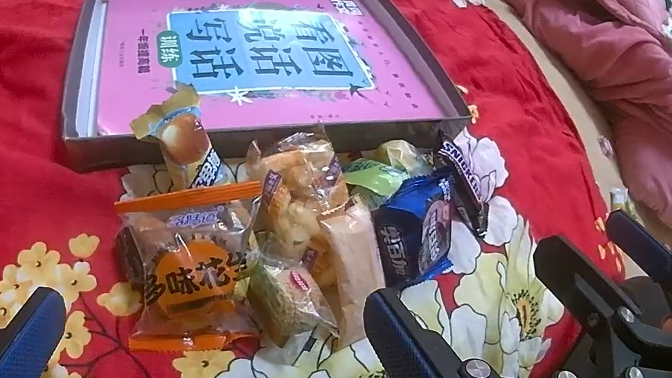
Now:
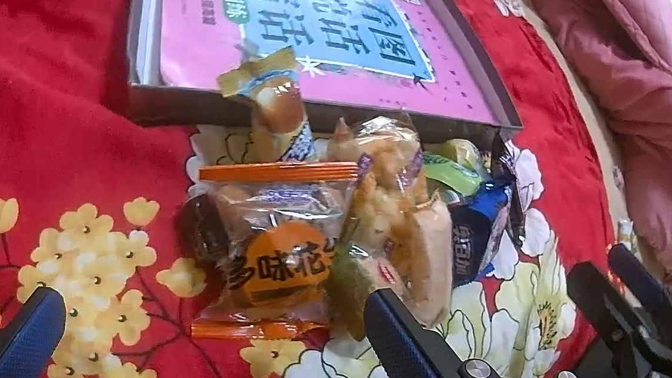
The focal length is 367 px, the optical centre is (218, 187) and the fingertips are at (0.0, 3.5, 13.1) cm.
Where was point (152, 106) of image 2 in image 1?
[87, 155]
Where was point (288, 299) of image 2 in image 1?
[201, 311]
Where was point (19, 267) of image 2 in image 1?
out of view
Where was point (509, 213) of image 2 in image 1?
[455, 205]
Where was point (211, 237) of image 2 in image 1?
[136, 262]
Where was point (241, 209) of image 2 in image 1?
[151, 234]
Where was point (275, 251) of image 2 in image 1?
[180, 268]
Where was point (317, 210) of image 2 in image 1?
[220, 228]
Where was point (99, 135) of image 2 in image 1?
[47, 185]
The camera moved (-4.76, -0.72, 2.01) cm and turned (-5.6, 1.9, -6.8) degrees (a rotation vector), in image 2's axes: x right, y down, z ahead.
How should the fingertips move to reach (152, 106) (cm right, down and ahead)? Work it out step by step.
Match in image 1: (87, 155)
Lens distortion: too large to triangulate
Depth ≈ 18.3 cm
Right of the camera = (x - centre x) · depth / focal length = (152 - 218) · 18.3 / 367 = -3.3 cm
Down from the camera = (y - centre y) · depth / focal length = (106 - 187) · 18.3 / 367 = -4.0 cm
From the fingertips = (right, down, depth) - fingertips = (-3.3, -4.0, 18.3) - (0.0, 3.5, 13.1) = (-3.3, -7.5, 5.2) cm
Would the fingertips close on that exact spot? no
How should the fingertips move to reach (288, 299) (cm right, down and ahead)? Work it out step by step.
Match in image 1: (201, 311)
Lens distortion: small
Corrected for the turn = (201, 311) rotated by (5.6, -1.9, 6.8) degrees = (177, 269)
Parallax in x = 177 - 288 = -111 px
Pixels from centre = 177 - 218 = -41 px
Depth = (focal length · move right - pixels from centre · move ahead) / parallax = (367 · (-4.76) - (-41) · 2.01) / (-111) = (-1746.92 - (-82.41)) / (-111) = -1664.51 / (-111) = 15.0 cm
Right of the camera ≈ 3.0 cm
Down from the camera ≈ 4.8 cm
From the fingertips = (right, down, depth) - fingertips = (3.0, 4.8, 15.0) - (0.0, 3.5, 13.1) = (3.0, 1.3, 1.9) cm
Would the fingertips close on that exact spot? maybe
